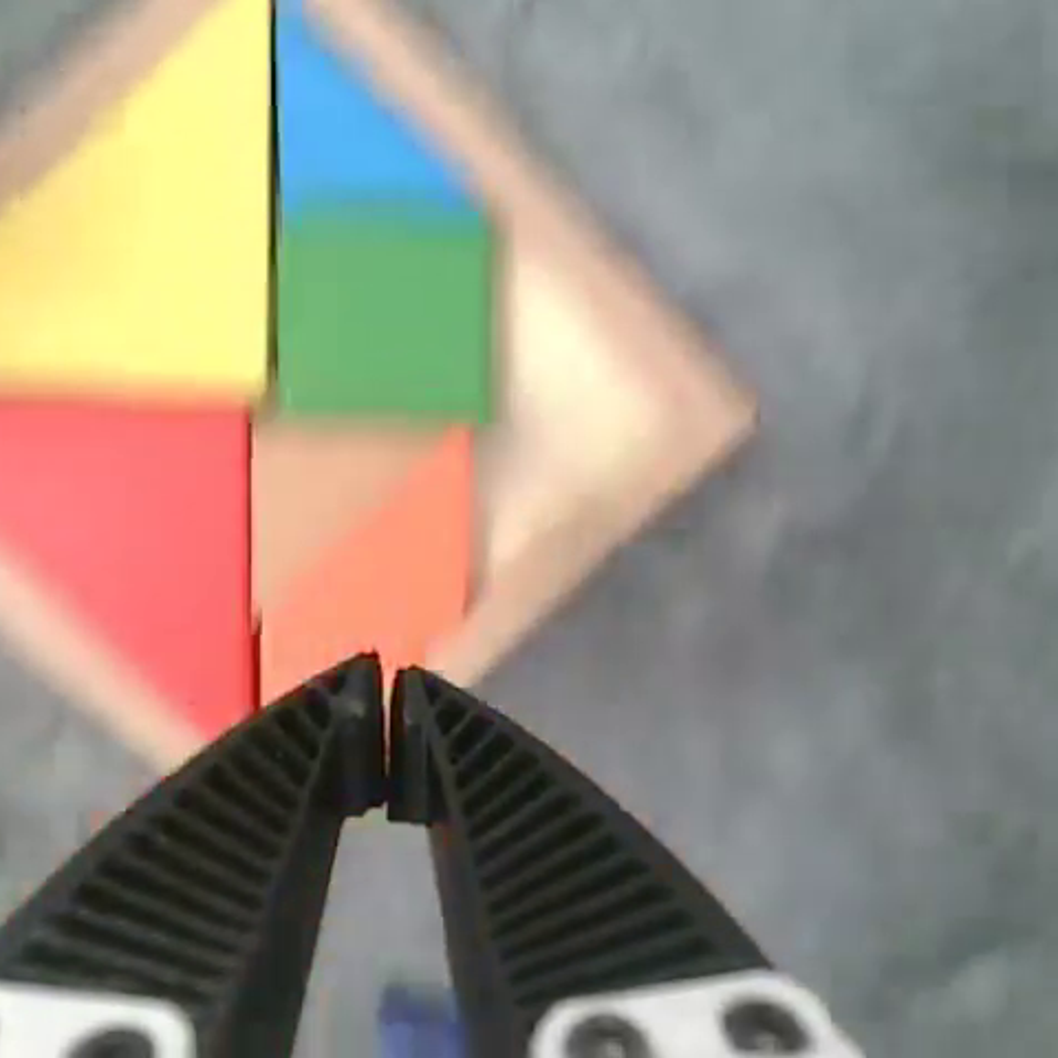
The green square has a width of 4 cm.
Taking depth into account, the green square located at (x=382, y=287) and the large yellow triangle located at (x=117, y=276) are 4 cm apart.
